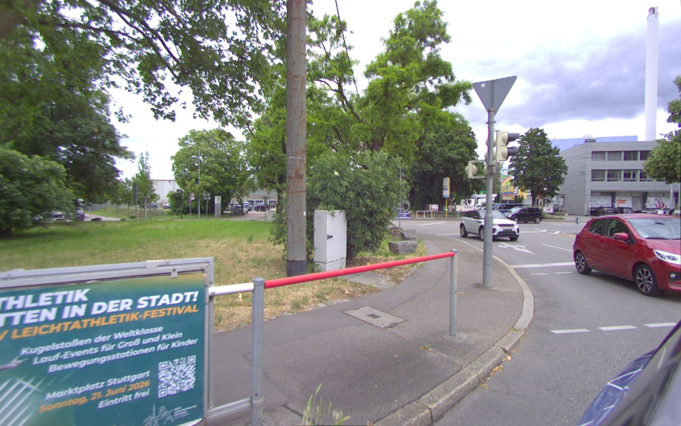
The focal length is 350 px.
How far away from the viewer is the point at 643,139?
5985 cm

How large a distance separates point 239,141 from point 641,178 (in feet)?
226

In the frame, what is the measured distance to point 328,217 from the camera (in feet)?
23.0

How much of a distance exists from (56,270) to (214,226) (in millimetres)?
16943

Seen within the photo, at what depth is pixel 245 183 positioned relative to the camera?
28.3m

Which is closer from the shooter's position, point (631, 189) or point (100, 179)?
point (100, 179)

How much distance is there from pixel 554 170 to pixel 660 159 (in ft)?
53.6

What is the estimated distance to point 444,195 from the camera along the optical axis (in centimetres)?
4620

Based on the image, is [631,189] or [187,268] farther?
[631,189]

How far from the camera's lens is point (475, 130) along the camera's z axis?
1873 inches

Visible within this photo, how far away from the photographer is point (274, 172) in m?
25.4

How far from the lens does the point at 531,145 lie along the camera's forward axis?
47.0 metres

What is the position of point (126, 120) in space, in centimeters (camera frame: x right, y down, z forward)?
(-925, -374, 1556)

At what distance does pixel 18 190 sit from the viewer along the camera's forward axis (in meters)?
15.8

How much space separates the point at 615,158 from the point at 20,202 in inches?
3055

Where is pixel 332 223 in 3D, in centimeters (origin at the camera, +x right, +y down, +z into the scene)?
(-8, 29, 711)

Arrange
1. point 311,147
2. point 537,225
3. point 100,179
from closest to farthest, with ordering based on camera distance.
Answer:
point 311,147
point 100,179
point 537,225

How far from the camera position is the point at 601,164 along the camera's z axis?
61.2 metres

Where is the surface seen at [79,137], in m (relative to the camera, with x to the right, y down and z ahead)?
(-19.23, -5.16, 26.37)

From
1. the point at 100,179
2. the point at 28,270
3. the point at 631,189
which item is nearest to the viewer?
the point at 28,270

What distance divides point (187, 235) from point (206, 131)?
42059 millimetres

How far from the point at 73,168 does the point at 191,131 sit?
26.3 m

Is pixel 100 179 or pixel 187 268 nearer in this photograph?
pixel 187 268
